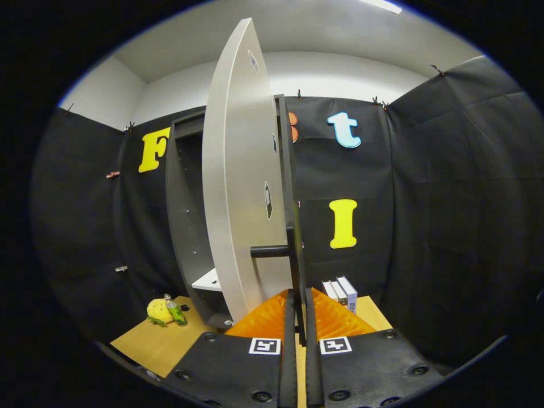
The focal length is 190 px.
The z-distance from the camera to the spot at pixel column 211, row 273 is 61.2 centimeters.
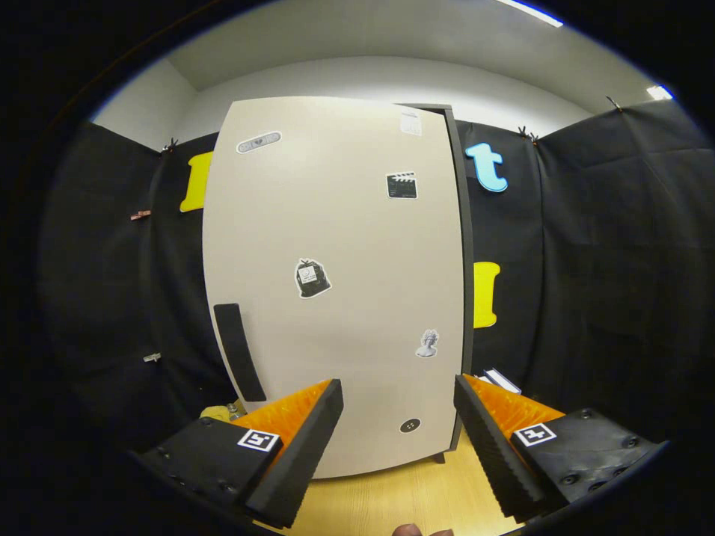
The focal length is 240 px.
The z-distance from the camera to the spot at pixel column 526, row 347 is 84.0 centimeters.
